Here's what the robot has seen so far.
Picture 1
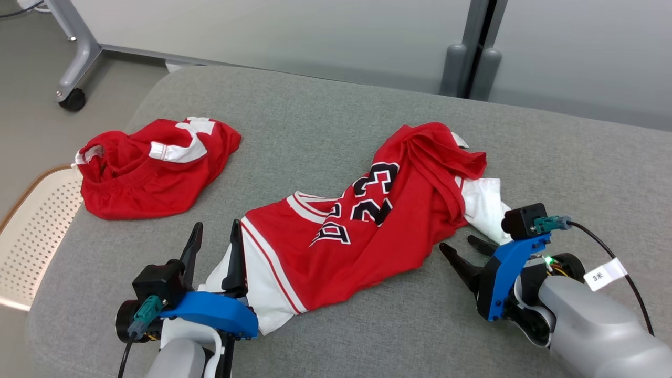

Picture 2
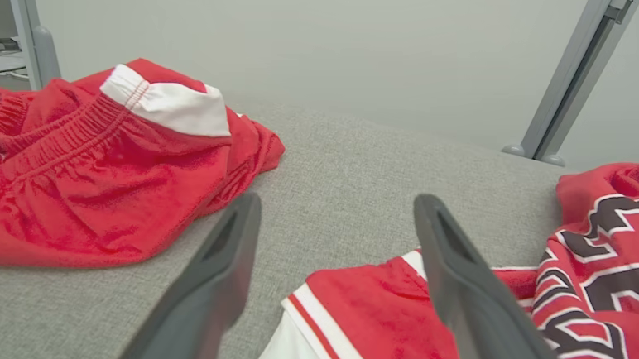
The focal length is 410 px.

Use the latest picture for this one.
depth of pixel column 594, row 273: 20.8 cm
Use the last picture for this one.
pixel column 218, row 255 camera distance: 8.5 cm
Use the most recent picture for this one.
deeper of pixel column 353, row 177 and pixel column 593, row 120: pixel column 593, row 120
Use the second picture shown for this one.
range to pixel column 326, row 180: 31.9 cm
